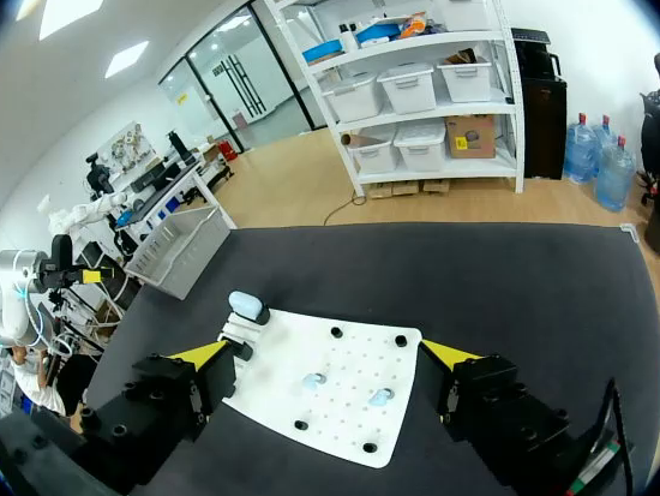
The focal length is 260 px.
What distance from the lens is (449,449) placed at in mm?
161

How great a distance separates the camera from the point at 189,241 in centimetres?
49.4

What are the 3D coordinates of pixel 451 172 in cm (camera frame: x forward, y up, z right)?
(140.6, 47.7, 75.5)

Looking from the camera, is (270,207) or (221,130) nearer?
(270,207)

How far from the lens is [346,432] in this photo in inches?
8.20

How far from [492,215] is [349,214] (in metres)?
0.956

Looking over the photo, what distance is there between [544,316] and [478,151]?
1510 mm

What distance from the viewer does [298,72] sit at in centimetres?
291.9

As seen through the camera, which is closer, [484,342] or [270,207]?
[484,342]

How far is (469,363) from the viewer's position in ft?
0.227

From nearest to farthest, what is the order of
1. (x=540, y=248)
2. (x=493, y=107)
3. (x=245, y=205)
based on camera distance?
1. (x=540, y=248)
2. (x=493, y=107)
3. (x=245, y=205)

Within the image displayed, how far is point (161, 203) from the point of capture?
4.816ft

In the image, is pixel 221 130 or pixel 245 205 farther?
pixel 221 130

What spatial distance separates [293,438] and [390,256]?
0.275m

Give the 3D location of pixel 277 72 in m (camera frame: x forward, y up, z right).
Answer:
(2.981, 2.541, -0.758)

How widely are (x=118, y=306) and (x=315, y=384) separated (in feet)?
7.043

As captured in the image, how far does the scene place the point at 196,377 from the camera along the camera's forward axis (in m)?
0.068

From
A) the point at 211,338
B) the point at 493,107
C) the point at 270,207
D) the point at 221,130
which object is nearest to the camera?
the point at 211,338

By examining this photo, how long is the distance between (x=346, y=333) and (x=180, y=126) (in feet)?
17.861

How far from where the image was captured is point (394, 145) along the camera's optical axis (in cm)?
150.9

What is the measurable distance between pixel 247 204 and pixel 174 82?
345.9 cm

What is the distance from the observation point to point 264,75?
304.9 cm

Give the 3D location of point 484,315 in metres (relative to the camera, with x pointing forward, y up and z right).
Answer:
(0.243, -0.075, 0.175)
